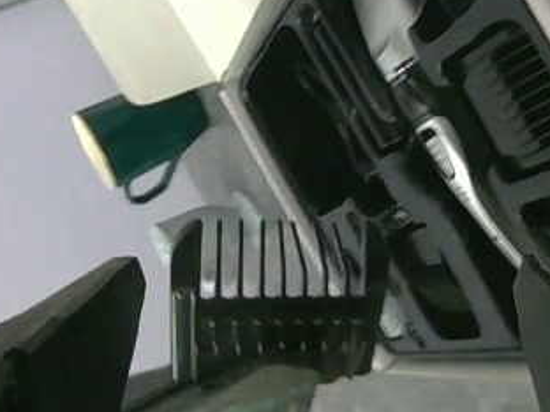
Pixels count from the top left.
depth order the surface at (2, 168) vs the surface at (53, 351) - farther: The surface at (2, 168)
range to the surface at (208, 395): 16.8 cm
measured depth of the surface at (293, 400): 16.6 cm
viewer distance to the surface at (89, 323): 12.1 cm
